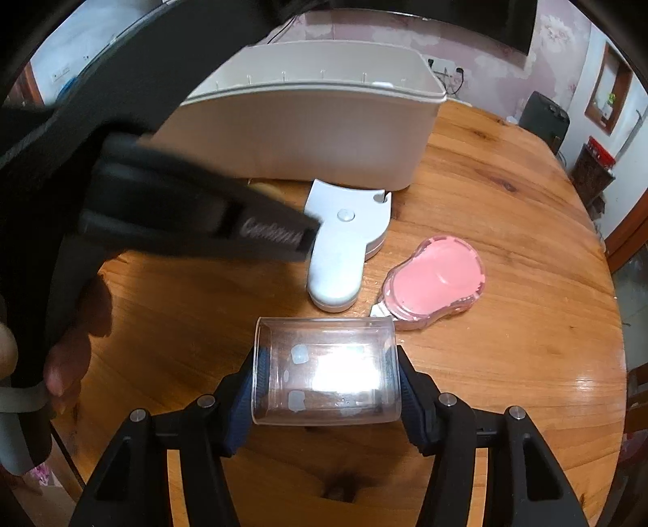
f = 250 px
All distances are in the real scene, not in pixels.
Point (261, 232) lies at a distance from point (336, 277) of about 7.1 centimeters.
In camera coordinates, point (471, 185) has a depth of 18.9 centimeters.
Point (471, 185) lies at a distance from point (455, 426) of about 20.8 centimeters.
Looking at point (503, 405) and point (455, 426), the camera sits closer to point (455, 426).
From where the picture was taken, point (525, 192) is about 19.1 centimeters away.
